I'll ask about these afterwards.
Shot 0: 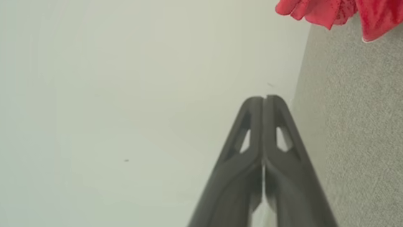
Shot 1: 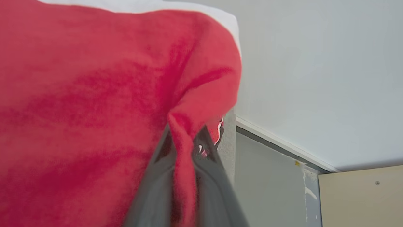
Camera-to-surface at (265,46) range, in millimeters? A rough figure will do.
442 mm
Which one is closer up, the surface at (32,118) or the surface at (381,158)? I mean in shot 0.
the surface at (381,158)
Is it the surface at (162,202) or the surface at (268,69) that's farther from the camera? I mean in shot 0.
the surface at (162,202)
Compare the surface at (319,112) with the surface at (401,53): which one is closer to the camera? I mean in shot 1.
the surface at (401,53)
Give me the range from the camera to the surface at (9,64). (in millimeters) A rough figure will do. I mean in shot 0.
648 mm
